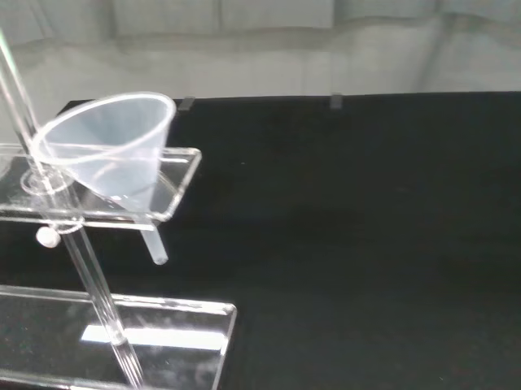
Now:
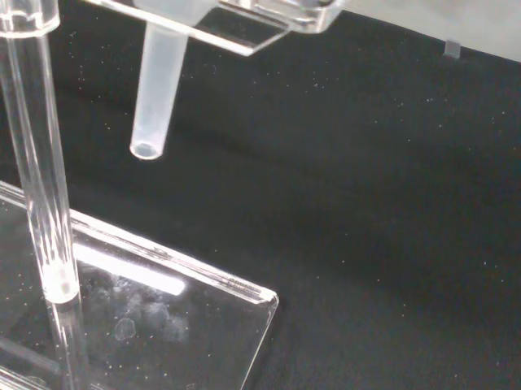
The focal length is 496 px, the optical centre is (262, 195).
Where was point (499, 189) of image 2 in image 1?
[368, 199]
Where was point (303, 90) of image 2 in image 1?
[234, 170]
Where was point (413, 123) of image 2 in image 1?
[310, 170]
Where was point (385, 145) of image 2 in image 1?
[292, 192]
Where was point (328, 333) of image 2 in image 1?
[267, 317]
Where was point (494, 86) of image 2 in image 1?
[367, 122]
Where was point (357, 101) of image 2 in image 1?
[271, 166]
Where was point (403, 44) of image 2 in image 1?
[300, 110]
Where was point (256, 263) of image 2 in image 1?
[221, 292]
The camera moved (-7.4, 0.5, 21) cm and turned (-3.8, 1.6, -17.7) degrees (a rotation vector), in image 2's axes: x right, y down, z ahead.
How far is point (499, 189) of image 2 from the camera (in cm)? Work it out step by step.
In image 1: (368, 199)
Lens distortion: small
With the camera's turn undone = (368, 199) rotated by (3.8, -1.6, 17.7) degrees = (353, 196)
Disparity in x = 353 - 499 = -146 px
Pixels from centre = 353 - 262 = 91 px
Depth = (focal length · move right - pixels from centre · move ahead) / disparity = (496 · (-7.4) - 91 · 21) / (-146) = (-3670.4 - 1911) / (-146) = -5581.4 / (-146) = 38.2 cm
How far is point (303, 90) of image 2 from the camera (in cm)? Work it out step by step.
In image 1: (234, 170)
Lens distortion: small
With the camera's turn undone = (234, 170) rotated by (3.8, -1.6, 17.7) degrees = (234, 128)
Disparity in x = 234 - 303 = -69 px
Pixels from centre = 234 - 262 = -28 px
Depth = (focal length · move right - pixels from centre · move ahead) / disparity = (496 · (-7.4) - (-28) · 21) / (-69) = (-3670.4 - (-588)) / (-69) = -3082.4 / (-69) = 44.7 cm
